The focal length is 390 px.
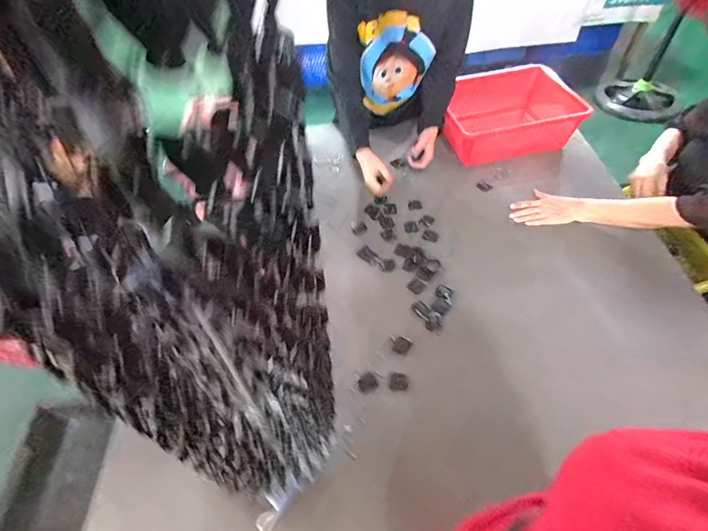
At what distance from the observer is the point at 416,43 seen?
1.034m

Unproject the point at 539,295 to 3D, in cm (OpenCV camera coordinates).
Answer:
(42.1, 6.8, 89.3)

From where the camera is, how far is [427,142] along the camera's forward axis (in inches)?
44.07

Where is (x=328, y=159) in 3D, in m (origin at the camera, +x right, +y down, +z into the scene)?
(-0.080, -0.335, 1.245)

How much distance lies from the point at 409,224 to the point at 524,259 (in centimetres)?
29.5

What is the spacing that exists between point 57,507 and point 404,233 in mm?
987

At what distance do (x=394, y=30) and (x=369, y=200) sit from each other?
0.441 m

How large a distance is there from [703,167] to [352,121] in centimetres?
100.1

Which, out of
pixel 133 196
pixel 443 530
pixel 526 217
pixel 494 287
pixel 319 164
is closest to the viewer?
pixel 133 196

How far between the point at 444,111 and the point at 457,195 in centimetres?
26.6

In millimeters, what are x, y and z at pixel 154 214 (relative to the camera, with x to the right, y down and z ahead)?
(-124, -32, 245)

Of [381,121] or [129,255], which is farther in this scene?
[381,121]

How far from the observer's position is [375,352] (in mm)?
826

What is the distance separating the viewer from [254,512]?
2.136 ft

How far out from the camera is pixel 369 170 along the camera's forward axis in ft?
3.536

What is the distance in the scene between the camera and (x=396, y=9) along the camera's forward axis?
96.5 cm

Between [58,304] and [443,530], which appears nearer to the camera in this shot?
[58,304]

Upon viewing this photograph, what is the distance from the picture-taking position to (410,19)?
977 millimetres

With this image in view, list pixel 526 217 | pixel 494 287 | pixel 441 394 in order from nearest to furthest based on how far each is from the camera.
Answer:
pixel 441 394, pixel 494 287, pixel 526 217

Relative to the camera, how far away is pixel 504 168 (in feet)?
3.839

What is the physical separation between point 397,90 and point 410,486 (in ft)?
3.354

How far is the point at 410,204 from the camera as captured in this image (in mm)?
1099

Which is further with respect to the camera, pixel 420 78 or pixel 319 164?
pixel 319 164
